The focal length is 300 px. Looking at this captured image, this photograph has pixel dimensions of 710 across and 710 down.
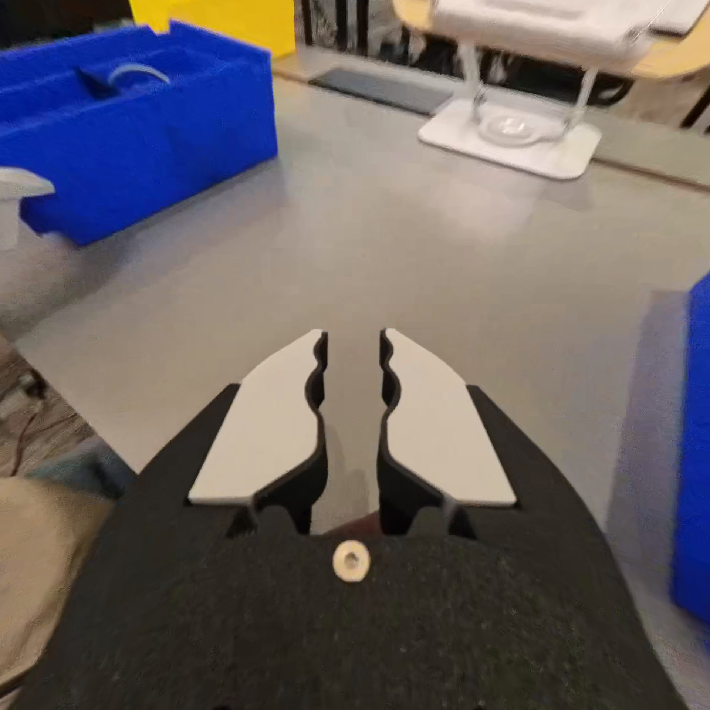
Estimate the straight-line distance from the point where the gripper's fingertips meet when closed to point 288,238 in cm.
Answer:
21.7

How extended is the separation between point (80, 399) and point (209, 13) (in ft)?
2.142

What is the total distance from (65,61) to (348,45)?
2.987 metres

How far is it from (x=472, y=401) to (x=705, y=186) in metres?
0.526

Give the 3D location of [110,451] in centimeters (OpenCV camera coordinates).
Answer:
(-29.3, 11.6, 35.7)

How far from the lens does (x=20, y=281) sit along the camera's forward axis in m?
0.281

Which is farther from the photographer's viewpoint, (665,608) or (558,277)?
(558,277)

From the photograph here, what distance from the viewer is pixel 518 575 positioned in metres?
0.048

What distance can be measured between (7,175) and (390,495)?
35.2cm

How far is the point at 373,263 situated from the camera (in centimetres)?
29.3

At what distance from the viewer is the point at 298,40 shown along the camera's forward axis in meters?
2.823

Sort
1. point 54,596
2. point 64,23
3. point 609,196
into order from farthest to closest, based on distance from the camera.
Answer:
point 64,23 → point 609,196 → point 54,596

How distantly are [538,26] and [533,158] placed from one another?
0.145m

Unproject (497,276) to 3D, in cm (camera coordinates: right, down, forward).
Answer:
(13.5, -7.5, 28.3)

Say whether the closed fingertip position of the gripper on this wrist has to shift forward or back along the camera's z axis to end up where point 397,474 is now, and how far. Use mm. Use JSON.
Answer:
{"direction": "back", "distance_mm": 75}

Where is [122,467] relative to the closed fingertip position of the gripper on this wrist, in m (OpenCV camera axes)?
(-0.268, 0.139, 0.200)

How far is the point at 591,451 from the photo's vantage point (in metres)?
0.196

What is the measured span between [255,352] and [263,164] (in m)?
0.299

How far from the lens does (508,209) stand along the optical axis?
340mm

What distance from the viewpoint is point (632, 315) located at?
257 millimetres

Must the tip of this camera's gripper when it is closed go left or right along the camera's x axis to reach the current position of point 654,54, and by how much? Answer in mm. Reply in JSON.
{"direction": "right", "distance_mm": 257}

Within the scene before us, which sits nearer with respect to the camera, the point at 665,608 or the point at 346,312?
the point at 665,608

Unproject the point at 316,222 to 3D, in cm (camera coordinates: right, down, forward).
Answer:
(-4.3, -14.6, 32.9)

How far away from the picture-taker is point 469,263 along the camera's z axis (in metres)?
0.292

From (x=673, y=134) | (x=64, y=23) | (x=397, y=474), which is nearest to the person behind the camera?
(x=397, y=474)

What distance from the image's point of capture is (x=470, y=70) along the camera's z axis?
38.9 centimetres

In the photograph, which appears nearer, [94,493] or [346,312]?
[346,312]
